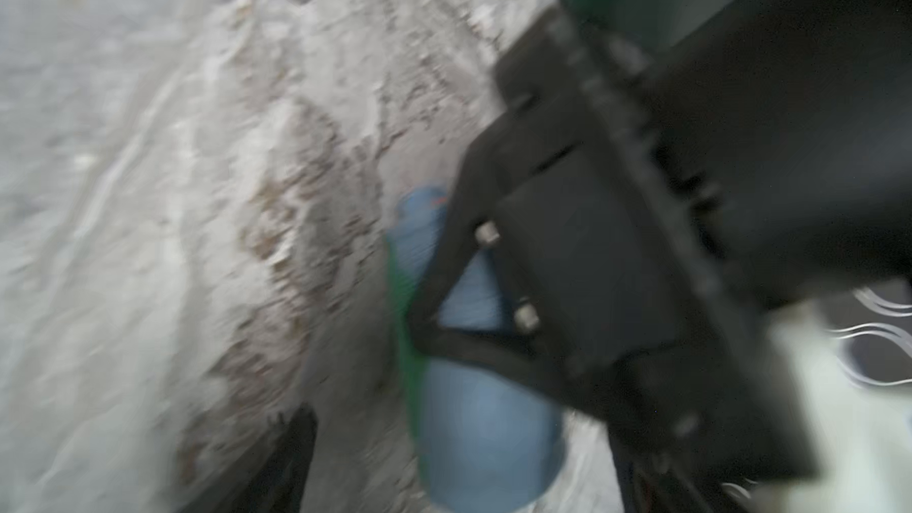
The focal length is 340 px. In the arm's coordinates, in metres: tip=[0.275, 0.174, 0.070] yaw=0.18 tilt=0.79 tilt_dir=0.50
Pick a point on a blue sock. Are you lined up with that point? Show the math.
Blue sock: at (482, 434)
Going straight down, the gripper lands at: (354, 337)
Offset right in the picture: about 0.014 m
Offset up in the picture: about -0.015 m
Picture right, in the arm's axes = (cos(yaw), sin(yaw)) = (cos(0.18), sin(0.18)) = (0.984, 0.179)
Picture up, in the arm's axes = (-sin(yaw), cos(yaw)) = (-0.179, 0.984)
Move = offset right * picture right + offset up * picture up = 0.014 * (0.984, 0.179) + (-0.015) * (-0.179, 0.984) = (0.016, -0.012) m
Goal = tip + move = (0.275, 0.174) + (0.016, -0.012) = (0.291, 0.162) m
Length of the move = sqrt(0.016^2 + (-0.012)^2) = 0.02000 m
Lined up (within 0.02 m)? 0.02000 >= 0.02, so no
